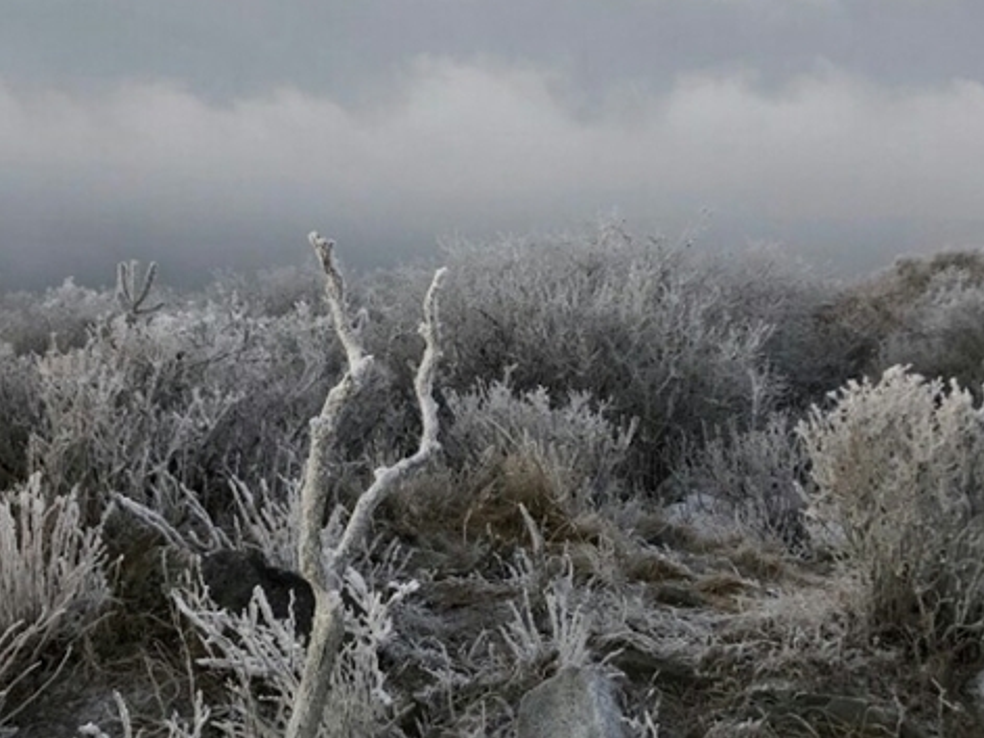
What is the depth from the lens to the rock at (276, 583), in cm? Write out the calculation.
Opposite edges: (199, 568), (315, 605)
Actual size parallel to the image plane ≈ 39.6 cm
Size in the image = √((315 − 199)² + (605 − 568)²) = 122 px
Focal length ≈ 1380 px
Distance from the camera = focal length × actual size / size in the image = 1380 × 39.6 / 122 = 447.9 cm
